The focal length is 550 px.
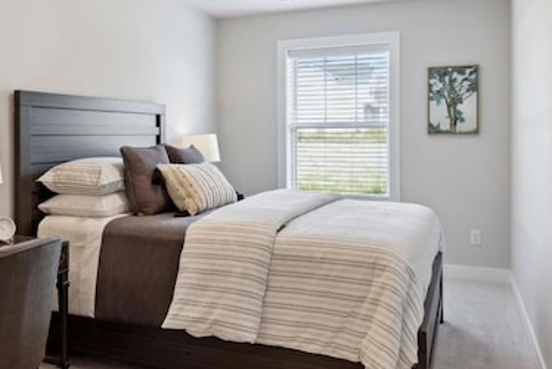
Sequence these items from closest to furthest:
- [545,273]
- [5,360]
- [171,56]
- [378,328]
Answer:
[5,360] → [378,328] → [545,273] → [171,56]

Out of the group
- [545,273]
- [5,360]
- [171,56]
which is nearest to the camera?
[5,360]

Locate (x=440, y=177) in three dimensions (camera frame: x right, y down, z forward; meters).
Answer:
(1.43, -0.07, 5.02)

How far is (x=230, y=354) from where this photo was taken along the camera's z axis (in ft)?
8.58

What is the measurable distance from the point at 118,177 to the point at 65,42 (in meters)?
0.99

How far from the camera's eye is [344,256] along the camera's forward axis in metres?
2.43

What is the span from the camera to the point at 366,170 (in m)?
5.28

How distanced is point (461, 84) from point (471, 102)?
174 millimetres

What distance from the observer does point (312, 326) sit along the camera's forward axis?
7.96ft

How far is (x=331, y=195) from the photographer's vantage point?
3.91 metres

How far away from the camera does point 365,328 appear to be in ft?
7.68

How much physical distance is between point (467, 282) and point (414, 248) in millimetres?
2593

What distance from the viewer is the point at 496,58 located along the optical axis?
4.77 meters

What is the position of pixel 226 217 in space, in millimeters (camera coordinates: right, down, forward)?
(-252, 163, 2758)

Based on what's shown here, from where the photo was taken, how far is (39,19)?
10.1ft

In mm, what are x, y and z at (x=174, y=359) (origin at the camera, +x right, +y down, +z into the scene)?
(-499, 849, 2716)

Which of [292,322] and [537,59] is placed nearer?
[292,322]

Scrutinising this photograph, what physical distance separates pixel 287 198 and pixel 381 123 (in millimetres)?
2042

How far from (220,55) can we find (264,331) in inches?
146

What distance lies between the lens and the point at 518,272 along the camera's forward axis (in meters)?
4.21

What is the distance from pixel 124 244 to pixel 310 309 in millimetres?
998

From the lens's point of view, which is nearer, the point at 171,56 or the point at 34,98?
the point at 34,98

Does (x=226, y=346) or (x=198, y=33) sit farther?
(x=198, y=33)
